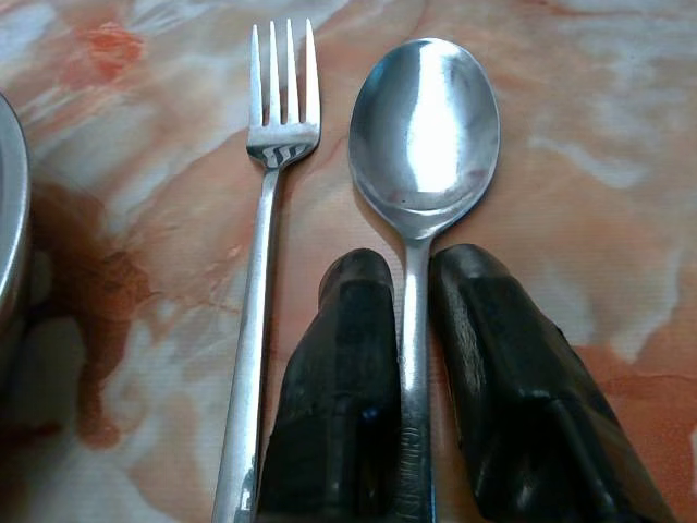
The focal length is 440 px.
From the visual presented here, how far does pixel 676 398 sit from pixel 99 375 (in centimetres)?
13.0

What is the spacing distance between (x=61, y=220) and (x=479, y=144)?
5.07 inches

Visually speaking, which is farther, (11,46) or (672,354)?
(11,46)

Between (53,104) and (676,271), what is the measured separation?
21.1cm

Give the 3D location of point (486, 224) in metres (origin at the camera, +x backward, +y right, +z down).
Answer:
(-0.114, 0.035, -0.009)

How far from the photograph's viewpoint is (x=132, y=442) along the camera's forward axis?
97 millimetres

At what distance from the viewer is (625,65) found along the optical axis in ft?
0.465

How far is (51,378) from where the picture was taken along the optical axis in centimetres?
10.8

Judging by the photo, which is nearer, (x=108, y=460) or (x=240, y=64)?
(x=108, y=460)

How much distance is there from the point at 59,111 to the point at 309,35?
9.9 centimetres

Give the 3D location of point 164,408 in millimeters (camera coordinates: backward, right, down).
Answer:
(-100, -43, 34)

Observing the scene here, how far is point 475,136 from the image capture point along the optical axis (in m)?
0.125

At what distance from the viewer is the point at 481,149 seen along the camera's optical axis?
0.124 m

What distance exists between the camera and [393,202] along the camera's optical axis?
0.122 metres

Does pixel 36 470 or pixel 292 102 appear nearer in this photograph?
pixel 36 470

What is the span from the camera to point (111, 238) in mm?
129

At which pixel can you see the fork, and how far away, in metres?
[267, 218], 0.119 metres

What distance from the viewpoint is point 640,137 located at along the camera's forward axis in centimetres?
12.5
